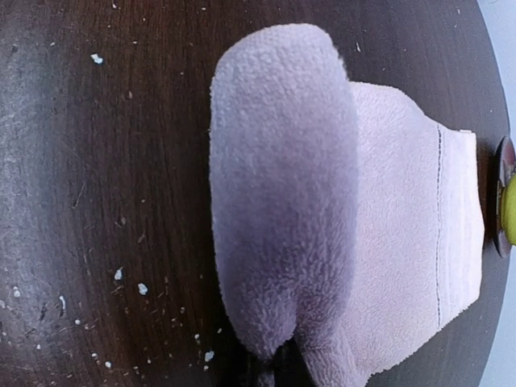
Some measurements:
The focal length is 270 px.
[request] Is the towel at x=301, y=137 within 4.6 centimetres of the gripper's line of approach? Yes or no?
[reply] no
